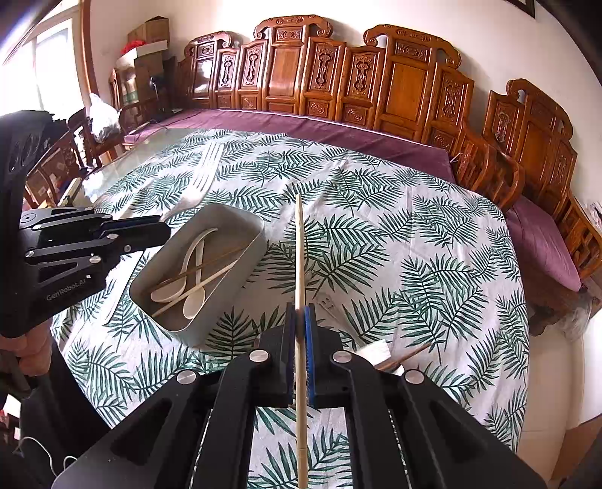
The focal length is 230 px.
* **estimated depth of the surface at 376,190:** 19 inches
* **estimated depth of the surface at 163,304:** 11 inches
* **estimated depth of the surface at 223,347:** 10 inches
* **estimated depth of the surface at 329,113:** 44 inches
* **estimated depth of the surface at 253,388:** 3 inches
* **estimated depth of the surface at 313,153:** 23 inches
